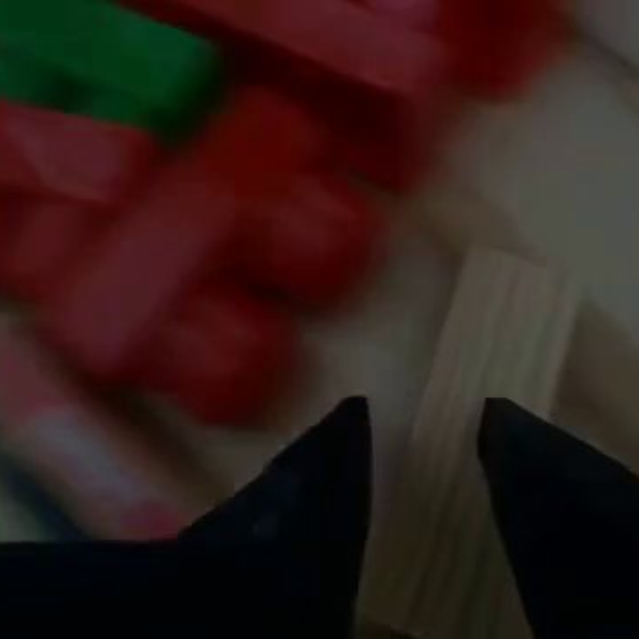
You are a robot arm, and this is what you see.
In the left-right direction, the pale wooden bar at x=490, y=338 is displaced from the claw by 1.0 cm to the right.
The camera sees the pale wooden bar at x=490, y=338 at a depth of 10.5 cm.
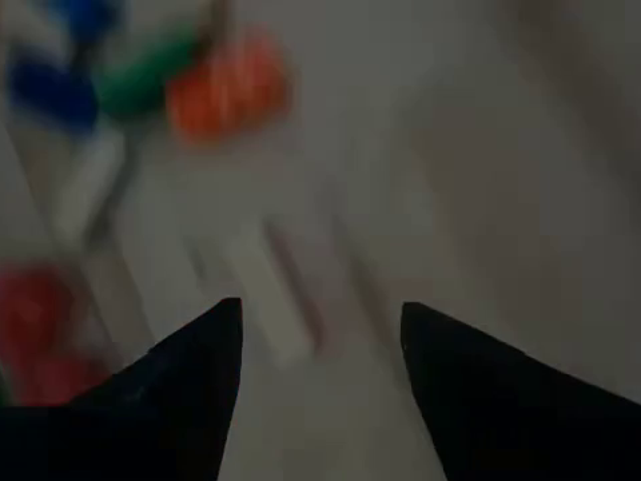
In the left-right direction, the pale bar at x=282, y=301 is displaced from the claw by 1.2 cm to the left.
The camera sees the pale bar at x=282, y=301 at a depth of 24.4 cm.
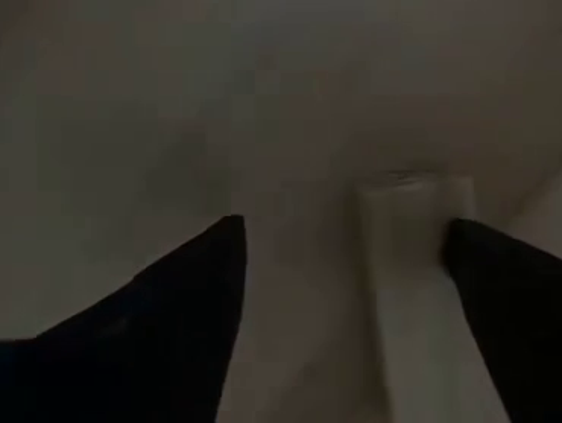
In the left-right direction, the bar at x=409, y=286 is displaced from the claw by 1.2 cm to the right.
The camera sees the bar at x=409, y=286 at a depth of 10.5 cm.
